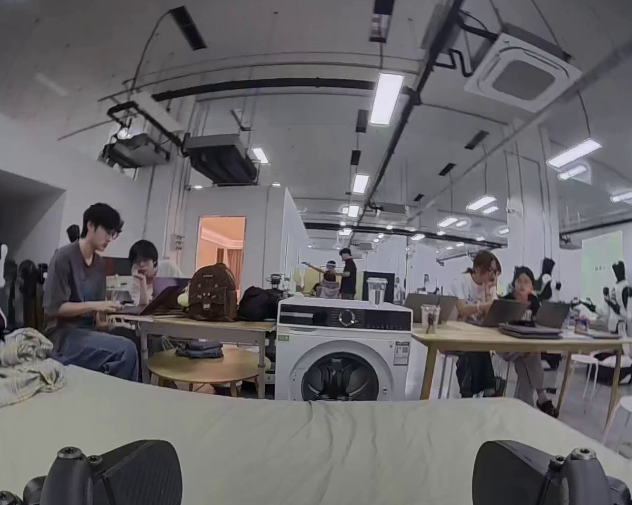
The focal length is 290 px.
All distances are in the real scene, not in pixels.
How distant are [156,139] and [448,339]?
6181mm

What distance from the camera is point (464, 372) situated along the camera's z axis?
1.70m

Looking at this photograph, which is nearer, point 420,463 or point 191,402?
point 420,463

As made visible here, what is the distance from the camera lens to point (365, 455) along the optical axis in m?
0.48

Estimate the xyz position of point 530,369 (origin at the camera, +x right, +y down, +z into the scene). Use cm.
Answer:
(157.0, 78.0, 159.1)

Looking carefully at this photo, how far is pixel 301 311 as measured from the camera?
119.1 cm

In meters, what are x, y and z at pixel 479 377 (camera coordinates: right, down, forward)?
(1.109, 0.801, 1.611)

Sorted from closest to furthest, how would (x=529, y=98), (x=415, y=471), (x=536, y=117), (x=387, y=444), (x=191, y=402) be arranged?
1. (x=415, y=471)
2. (x=387, y=444)
3. (x=191, y=402)
4. (x=529, y=98)
5. (x=536, y=117)

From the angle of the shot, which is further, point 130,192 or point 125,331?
point 130,192

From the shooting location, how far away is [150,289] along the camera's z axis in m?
1.66

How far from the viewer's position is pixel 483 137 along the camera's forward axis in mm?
6320

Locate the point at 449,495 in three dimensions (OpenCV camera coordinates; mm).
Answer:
(229, 398, 329)

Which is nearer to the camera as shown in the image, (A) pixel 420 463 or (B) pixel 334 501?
(B) pixel 334 501

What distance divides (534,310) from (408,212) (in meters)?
6.93

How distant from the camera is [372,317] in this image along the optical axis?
1.17 metres

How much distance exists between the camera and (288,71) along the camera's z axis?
13.905ft

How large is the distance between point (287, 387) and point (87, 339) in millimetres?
1090

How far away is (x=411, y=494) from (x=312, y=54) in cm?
466.5

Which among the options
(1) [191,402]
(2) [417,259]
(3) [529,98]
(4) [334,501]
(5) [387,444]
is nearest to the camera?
(4) [334,501]

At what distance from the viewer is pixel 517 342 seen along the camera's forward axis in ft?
3.54

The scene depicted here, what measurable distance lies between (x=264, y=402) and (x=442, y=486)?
0.56m

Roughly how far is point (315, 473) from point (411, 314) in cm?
88.7

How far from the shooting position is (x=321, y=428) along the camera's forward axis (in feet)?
2.00
